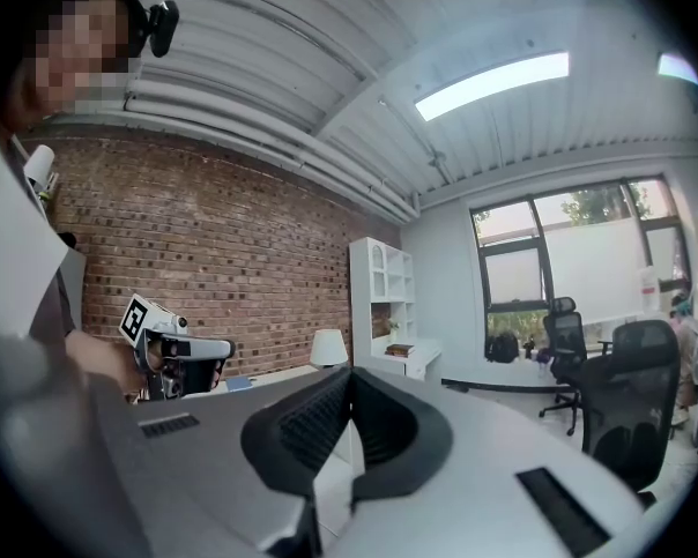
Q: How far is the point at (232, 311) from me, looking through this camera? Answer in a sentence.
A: The depth is 1.09 m.
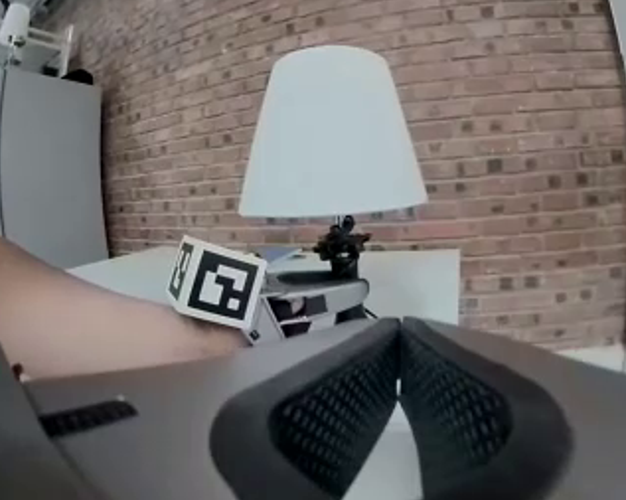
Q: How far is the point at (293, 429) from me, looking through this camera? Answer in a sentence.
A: The depth is 0.07 m.
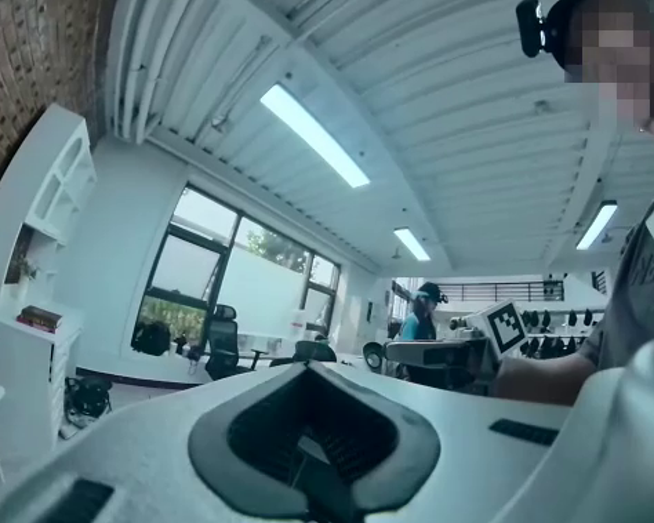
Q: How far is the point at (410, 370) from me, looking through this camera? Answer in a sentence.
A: The depth is 0.27 m.
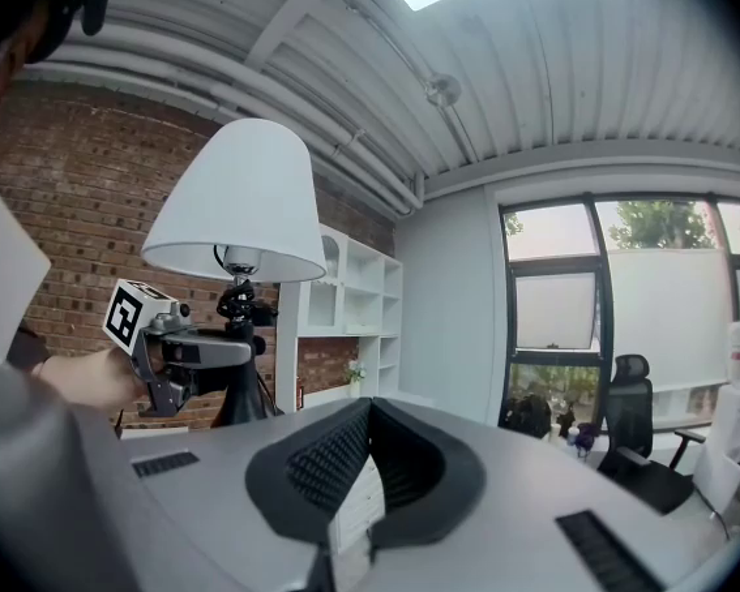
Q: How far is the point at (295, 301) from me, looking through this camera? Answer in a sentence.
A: The depth is 1.01 m.
